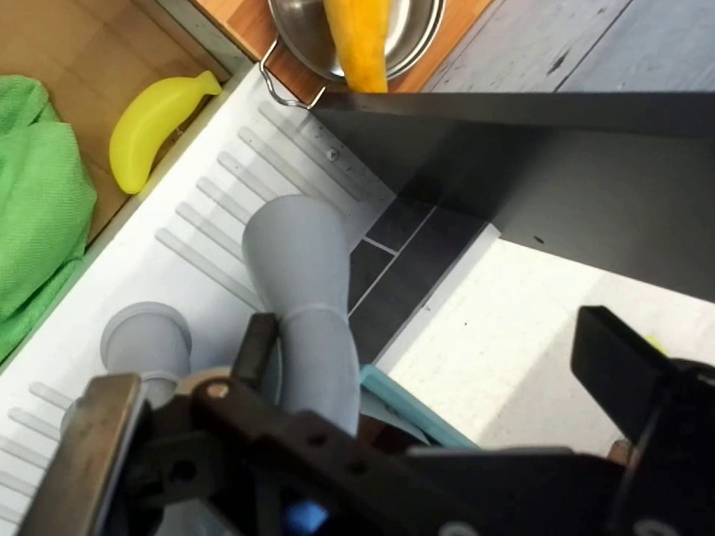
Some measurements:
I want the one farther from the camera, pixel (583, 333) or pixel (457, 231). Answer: Pixel (457, 231)
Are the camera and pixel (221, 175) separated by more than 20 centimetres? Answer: Yes
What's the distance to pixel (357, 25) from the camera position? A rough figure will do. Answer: 26 centimetres
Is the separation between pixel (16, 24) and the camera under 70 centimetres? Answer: Yes
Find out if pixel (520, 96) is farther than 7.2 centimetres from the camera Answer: Yes
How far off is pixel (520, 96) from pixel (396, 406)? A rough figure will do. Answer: 11 centimetres
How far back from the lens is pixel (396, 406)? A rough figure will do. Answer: 19 centimetres
